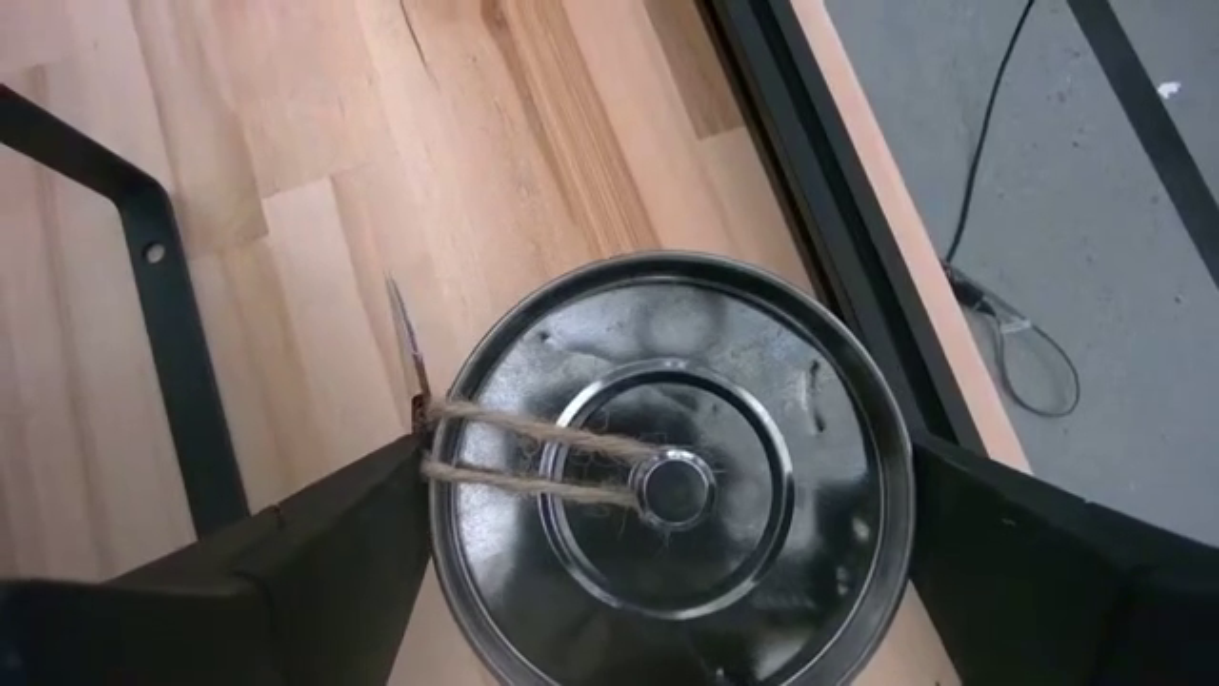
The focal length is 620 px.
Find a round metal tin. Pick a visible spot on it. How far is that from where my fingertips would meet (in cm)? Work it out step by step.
Where the fingertips would meet: pixel (661, 453), depth ≈ 10.9 cm
Round metal tin: pixel (730, 587), depth ≈ 10.6 cm
Ahead = object depth − fingertip depth = 10.6 − 10.9 = -0.3 cm
Right of the fingertips ≈ 1.2 cm
Down from the fingertips ≈ 2.3 cm
Straight-line distance = √(ahead² + right² + down²) = √((-0.3)² + 1.2² + 2.3²) = 2.6 cm
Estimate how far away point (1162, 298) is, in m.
1.064
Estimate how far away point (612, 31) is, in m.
0.204
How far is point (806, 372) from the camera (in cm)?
11.3
